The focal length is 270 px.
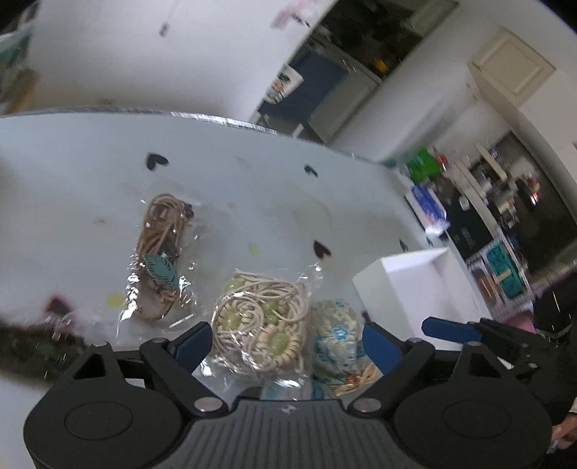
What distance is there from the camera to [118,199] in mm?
214

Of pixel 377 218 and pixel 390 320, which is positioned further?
pixel 377 218

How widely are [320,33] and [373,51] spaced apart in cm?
61.9

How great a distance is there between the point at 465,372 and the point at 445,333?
17.5cm

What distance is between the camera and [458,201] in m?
1.537

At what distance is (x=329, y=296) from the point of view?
11.82 inches

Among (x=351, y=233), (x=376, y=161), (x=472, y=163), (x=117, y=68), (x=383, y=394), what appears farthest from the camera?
(x=376, y=161)

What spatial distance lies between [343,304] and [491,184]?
180.3cm

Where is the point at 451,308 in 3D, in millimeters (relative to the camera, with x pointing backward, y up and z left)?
(-472, -91, -335)

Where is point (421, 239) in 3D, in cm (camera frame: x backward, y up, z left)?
(-56.7, 5.7, -30.9)

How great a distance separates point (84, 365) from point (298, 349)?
0.133 m

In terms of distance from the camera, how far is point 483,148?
133.5cm

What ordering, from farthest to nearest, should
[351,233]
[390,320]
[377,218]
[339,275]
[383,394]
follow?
[377,218], [351,233], [339,275], [390,320], [383,394]

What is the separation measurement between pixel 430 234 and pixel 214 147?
554mm

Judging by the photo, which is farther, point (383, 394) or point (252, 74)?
point (252, 74)

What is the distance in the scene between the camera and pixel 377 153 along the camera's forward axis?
1.886m

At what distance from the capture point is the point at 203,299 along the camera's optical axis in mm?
216

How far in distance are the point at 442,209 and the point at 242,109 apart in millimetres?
1085

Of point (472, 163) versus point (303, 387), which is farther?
point (472, 163)

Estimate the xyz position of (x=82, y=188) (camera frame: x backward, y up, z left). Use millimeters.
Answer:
(-194, 72, 196)

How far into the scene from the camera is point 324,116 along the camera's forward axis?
87.66 inches

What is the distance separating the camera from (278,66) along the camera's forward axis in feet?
3.373

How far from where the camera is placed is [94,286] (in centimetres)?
16.6
